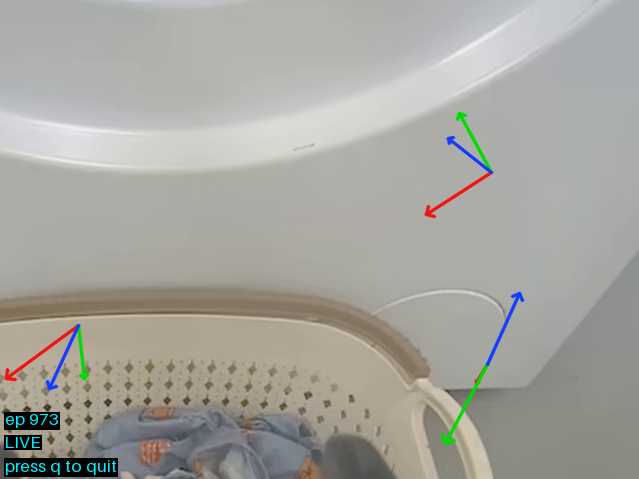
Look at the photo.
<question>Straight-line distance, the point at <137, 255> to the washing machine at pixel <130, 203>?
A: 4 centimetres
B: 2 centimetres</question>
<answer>A</answer>
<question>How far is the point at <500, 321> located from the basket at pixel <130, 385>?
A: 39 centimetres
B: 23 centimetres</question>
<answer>B</answer>
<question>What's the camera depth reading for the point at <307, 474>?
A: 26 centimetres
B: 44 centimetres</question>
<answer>B</answer>
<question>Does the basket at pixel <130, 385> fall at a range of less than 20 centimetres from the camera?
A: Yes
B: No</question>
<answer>B</answer>
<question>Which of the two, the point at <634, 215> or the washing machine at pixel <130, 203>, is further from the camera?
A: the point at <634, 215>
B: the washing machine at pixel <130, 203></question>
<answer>A</answer>
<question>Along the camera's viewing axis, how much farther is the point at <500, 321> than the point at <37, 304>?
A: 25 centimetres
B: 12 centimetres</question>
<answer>B</answer>
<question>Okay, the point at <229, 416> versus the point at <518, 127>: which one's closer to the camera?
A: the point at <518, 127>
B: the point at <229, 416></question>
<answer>A</answer>
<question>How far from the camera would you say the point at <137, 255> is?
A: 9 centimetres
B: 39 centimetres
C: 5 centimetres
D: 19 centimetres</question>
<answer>B</answer>
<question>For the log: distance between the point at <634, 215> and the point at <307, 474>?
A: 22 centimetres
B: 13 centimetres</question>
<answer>A</answer>
